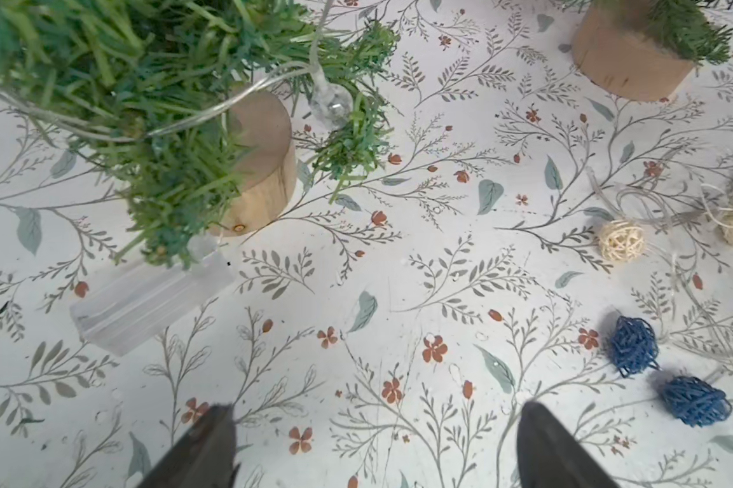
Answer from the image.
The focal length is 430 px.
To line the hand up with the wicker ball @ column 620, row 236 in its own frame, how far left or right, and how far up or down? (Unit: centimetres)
You'd move 17.1 cm to the right and 8.4 cm down.
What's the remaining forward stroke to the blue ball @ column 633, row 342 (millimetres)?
Roughly 137 mm.
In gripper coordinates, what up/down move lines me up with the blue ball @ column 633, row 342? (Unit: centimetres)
The up/down move of the end effector in its own frame that lines it up with the blue ball @ column 633, row 342 is 11.9 cm down.
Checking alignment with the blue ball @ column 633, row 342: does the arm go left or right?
Pretty sure it's right.
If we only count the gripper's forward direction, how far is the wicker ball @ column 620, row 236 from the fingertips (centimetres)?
The wicker ball @ column 620, row 236 is 19.8 cm ahead.
